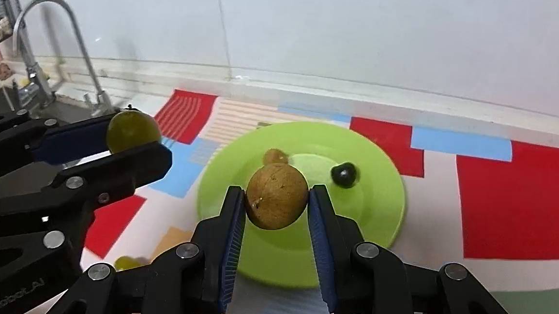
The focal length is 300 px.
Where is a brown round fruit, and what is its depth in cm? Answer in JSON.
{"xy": [277, 195], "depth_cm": 11.1}
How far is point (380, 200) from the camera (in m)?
0.292
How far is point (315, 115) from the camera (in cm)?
41.3
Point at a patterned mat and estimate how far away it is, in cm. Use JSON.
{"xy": [514, 207], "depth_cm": 26.1}
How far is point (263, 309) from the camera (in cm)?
22.0
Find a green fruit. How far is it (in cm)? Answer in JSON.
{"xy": [133, 131], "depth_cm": 12.8}
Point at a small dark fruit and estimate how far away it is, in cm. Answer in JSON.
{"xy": [343, 173], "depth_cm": 31.1}
